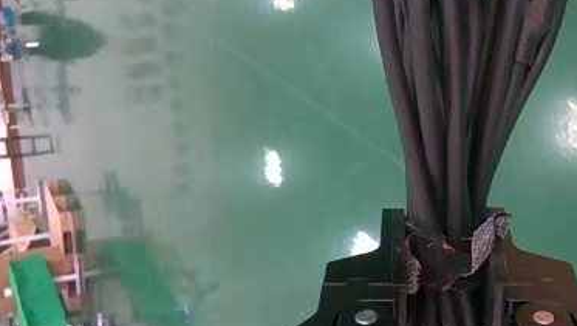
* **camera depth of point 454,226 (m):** 0.141
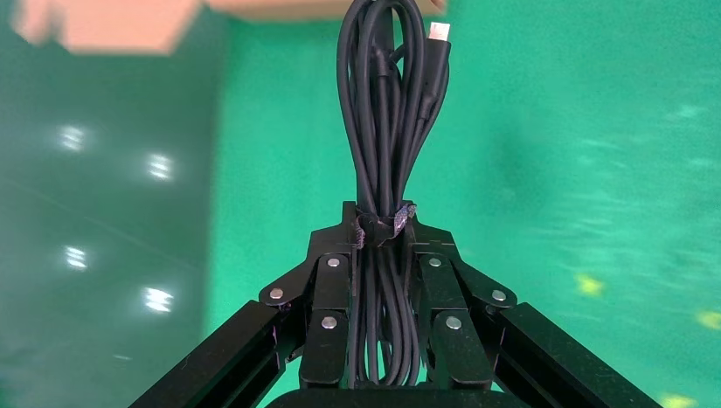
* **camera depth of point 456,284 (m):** 0.110
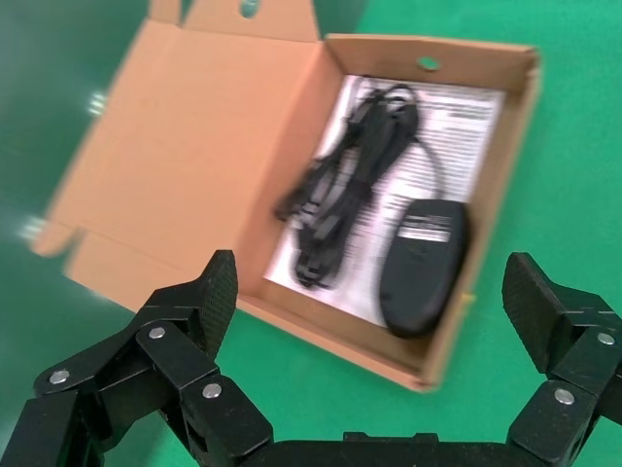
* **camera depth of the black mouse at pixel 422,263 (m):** 0.285
